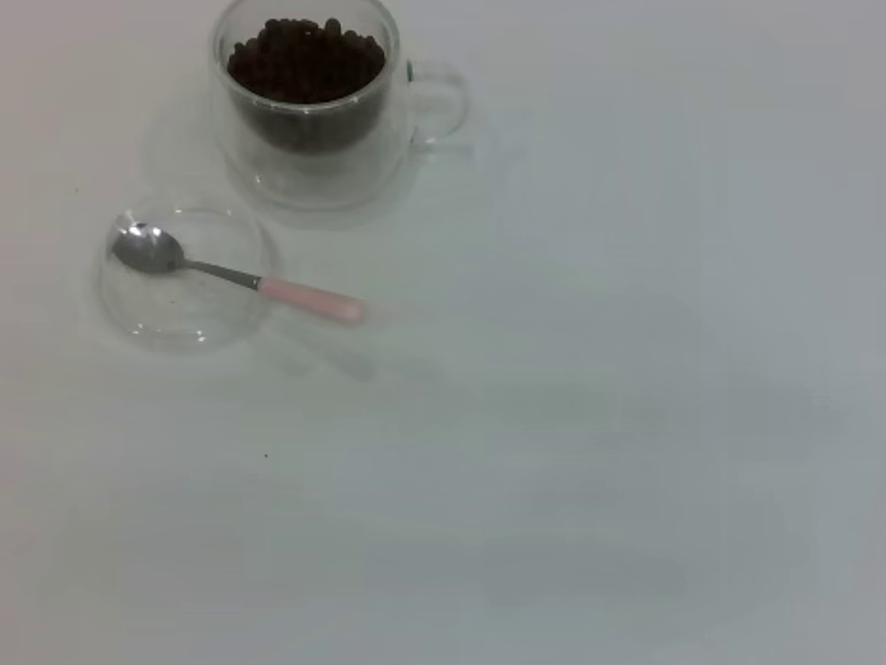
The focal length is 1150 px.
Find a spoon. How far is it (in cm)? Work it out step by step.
Position in the image: (146, 245)
Endpoints: (115, 238), (361, 320)
Size in the image = √((361 − 115)² + (320 − 238)²) = 259 px
Real size ≈ 12.7 cm
Distance = focal length × real size / size in the image = 1150 × 12.7 / 259 = 56.4 cm
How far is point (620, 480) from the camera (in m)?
0.52
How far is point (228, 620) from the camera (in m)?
0.48
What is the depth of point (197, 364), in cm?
53.4
